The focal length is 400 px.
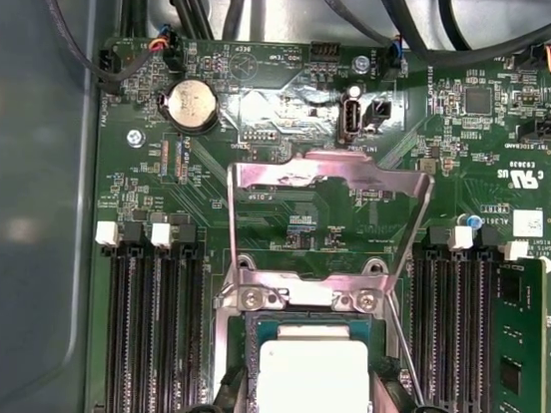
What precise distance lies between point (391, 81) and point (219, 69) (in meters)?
0.075

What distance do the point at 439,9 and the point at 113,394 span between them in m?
0.222

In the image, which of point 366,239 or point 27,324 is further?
point 366,239

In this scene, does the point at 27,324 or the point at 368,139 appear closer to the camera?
the point at 27,324

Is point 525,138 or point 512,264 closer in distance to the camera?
point 512,264

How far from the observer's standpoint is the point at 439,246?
0.157 metres

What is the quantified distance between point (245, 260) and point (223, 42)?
0.094 m

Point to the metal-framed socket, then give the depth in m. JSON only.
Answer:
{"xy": [240, 296], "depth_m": 0.157}

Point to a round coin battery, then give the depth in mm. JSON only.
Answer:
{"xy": [191, 106], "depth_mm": 164}

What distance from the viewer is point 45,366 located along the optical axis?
13.9cm

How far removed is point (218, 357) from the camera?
0.160 meters

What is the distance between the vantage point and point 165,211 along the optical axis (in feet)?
0.548

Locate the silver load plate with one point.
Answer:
[330, 170]

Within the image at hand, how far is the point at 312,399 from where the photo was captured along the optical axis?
14.8 cm

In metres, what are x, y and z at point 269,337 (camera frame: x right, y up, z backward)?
(-0.003, -0.052, -0.156)

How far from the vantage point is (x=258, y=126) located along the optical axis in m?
0.170

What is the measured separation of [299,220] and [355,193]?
27mm

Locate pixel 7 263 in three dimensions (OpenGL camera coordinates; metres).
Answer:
(-0.080, -0.017, -0.119)

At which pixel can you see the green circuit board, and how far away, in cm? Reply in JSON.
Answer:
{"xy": [298, 203], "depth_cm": 16.7}

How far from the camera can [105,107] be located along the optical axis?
170 mm

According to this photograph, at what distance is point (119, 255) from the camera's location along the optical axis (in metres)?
0.160
